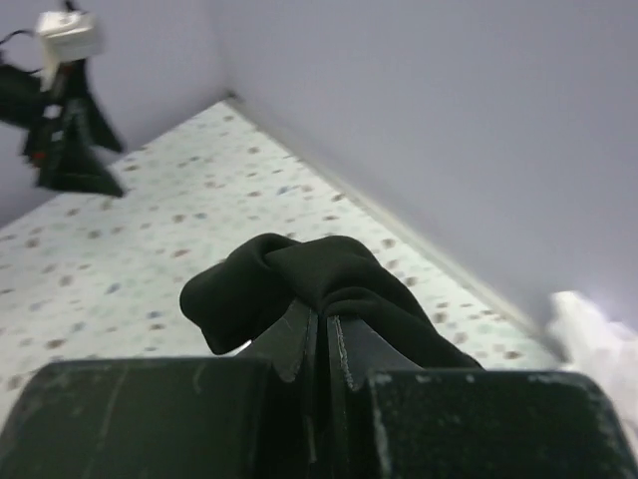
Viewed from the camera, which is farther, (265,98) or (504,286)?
(265,98)

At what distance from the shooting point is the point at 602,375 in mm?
442

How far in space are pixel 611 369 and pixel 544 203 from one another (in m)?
0.206

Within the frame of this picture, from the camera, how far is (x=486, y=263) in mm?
576

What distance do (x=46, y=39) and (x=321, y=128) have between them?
424 millimetres

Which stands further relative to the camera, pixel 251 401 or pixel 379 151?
pixel 379 151

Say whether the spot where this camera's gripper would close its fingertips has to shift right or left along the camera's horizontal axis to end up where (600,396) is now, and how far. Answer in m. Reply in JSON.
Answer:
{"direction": "right", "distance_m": 0.024}

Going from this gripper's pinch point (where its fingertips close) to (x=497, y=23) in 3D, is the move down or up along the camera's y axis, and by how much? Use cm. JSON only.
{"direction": "up", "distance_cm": 22.4}

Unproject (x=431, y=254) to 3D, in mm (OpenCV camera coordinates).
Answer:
(169, 15, 639)

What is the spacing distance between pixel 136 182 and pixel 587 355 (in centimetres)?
77.5

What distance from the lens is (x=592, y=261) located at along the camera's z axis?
43.8cm

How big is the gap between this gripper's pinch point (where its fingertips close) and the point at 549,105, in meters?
0.342

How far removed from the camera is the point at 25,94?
365mm

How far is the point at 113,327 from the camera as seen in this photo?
0.593 m

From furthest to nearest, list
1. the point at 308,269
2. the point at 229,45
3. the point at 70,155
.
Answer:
the point at 229,45, the point at 70,155, the point at 308,269

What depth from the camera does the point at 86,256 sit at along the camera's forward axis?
66.2cm

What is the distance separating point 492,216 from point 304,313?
46.2 cm

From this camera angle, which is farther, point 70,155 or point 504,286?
point 504,286

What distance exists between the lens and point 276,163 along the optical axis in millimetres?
764

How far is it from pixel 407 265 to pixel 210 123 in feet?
1.693

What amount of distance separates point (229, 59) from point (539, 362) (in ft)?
2.553

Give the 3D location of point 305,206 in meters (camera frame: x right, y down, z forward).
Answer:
(-0.039, -0.071, 0.706)

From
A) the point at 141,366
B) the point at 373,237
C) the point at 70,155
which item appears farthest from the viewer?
the point at 373,237

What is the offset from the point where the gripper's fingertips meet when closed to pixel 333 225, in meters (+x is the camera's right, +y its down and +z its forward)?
(0.013, -0.054, 0.533)

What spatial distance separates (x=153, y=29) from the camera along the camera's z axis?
2.317 ft

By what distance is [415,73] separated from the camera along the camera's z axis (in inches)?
18.33

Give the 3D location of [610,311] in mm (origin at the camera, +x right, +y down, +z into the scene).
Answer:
(340, 79, 464)
